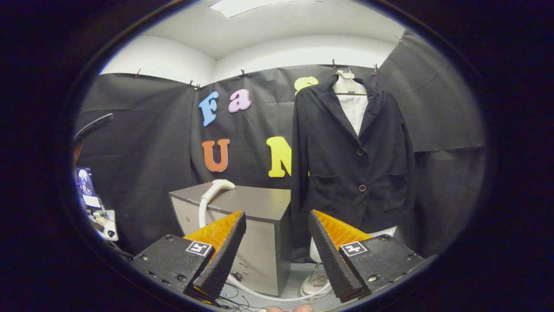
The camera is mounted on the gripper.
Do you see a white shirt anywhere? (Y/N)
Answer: Y
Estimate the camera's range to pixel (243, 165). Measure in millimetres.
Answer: approx. 1061 millimetres
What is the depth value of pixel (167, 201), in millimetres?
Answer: approx. 871 millimetres
